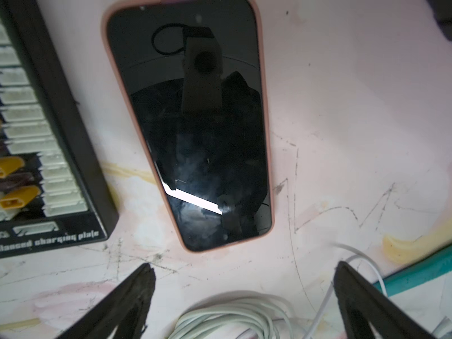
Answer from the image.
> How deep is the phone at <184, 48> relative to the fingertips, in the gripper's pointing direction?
About 4.5 cm.
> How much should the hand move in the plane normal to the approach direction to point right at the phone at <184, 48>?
2.9 cm left, 9.4 cm up.
